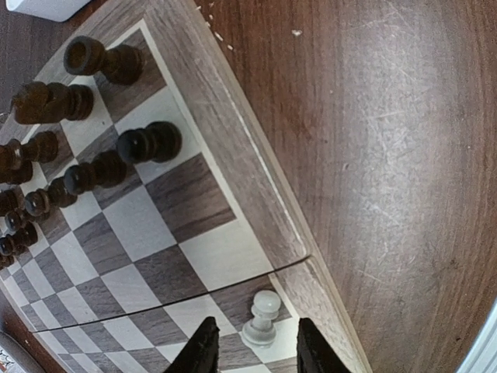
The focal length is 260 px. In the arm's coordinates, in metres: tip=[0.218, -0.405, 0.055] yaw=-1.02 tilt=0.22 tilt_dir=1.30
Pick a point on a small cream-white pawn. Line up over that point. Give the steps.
Small cream-white pawn: at (259, 330)
Where the gripper would land: (265, 301)
Gap right in the image ≈ -0.003 m
Gap up in the image ≈ -0.020 m
Image right, in the arm's axes = (cos(yaw), sin(yaw)) = (cos(-1.02), sin(-1.02)) = (0.523, -0.852)
Image up, in the arm's axes = (-sin(yaw), cos(yaw)) = (0.852, 0.523)
Move = gap right × image right + gap up × image up = -0.003 × (0.523, -0.852) + (-0.020) × (0.852, 0.523) = (-0.019, -0.008) m
Target = tip + move = (0.218, -0.405) + (-0.019, -0.008) = (0.199, -0.413) m
Length of the move = √((-0.019)² + (-0.008)²) = 0.021 m
Lined up already (within 0.02 m)? 0.021 ≥ 0.02, so no
